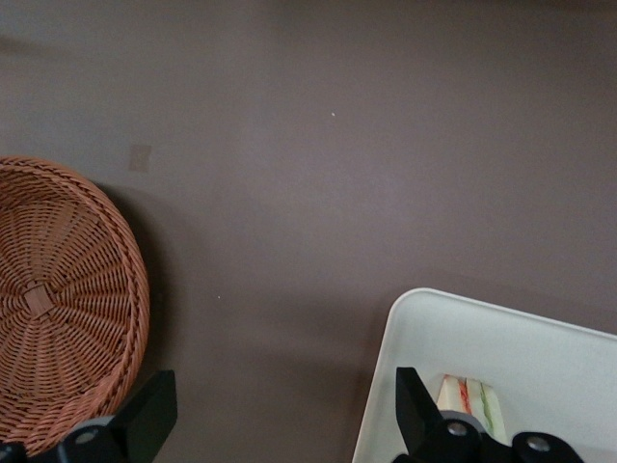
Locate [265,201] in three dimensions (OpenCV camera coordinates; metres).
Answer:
(-0.047, -0.037, 0.388)

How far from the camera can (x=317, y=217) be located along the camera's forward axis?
0.380 metres

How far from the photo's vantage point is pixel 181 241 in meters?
0.399

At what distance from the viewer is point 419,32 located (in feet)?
1.220

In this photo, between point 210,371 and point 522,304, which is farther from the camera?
point 210,371

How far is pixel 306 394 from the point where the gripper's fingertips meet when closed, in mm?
238

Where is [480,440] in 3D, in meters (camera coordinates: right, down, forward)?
(0.045, 0.054, 0.098)

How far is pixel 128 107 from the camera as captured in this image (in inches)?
16.23

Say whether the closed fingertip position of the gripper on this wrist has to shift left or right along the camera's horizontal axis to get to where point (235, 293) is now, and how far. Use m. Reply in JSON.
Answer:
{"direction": "left", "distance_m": 0.067}

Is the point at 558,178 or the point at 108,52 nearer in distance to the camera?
the point at 558,178

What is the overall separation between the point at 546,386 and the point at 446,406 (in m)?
0.102

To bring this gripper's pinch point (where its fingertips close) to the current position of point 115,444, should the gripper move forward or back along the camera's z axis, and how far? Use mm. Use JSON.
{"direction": "back", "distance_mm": 65}

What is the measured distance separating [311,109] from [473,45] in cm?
17.0

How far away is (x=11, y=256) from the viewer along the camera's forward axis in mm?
406

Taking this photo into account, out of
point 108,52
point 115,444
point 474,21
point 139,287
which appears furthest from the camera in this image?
point 108,52

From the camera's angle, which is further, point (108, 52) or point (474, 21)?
point (108, 52)

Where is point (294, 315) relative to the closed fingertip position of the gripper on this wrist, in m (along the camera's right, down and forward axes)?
(-0.005, 0.028, 0.217)

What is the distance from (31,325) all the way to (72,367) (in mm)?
67

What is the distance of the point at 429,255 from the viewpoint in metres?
0.364

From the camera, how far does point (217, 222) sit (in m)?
0.394

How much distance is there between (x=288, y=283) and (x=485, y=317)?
19.3cm

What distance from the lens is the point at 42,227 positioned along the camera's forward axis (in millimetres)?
407

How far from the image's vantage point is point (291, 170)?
0.385m

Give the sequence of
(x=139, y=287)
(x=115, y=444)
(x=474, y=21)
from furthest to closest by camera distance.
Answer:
(x=474, y=21) → (x=139, y=287) → (x=115, y=444)

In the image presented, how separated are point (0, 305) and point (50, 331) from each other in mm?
66

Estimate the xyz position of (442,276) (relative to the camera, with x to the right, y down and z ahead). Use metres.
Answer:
(0.128, 0.038, 0.362)

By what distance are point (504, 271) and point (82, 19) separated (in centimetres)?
53.0
